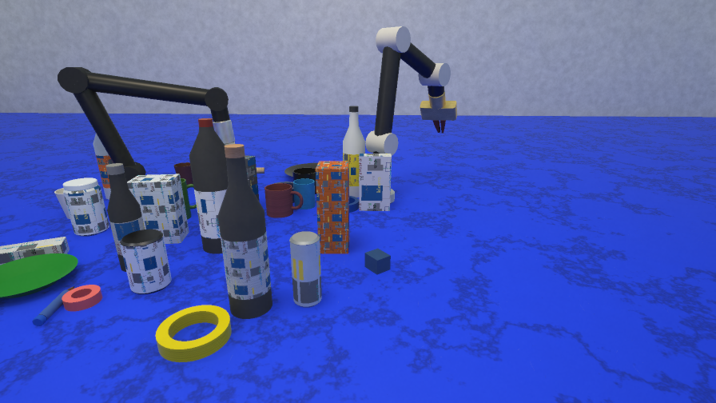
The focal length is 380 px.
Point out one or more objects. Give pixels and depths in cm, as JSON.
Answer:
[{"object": "box", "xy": [161, 205], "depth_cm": 91.0}, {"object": "plate", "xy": [33, 273], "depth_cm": 79.9}]

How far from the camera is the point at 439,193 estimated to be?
1.327 meters

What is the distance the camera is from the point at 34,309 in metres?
0.689

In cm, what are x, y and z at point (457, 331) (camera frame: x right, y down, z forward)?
(16.8, 21.9, 63.3)

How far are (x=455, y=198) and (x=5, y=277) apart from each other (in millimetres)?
1188

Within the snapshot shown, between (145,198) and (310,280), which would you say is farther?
(145,198)

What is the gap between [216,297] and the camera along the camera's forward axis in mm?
726

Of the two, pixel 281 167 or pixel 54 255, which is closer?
pixel 54 255

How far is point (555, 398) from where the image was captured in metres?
0.504

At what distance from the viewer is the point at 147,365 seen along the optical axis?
0.558 meters

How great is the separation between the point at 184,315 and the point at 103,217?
555 mm

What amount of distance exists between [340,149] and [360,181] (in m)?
0.958

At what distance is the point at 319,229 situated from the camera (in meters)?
0.875

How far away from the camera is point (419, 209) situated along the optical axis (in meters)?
1.183

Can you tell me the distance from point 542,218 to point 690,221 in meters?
0.421

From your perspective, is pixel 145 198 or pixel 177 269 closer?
pixel 177 269

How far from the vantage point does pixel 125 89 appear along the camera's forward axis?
1109 mm

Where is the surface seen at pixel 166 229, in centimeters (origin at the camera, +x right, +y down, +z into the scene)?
(-47.5, 7.0, 93.2)
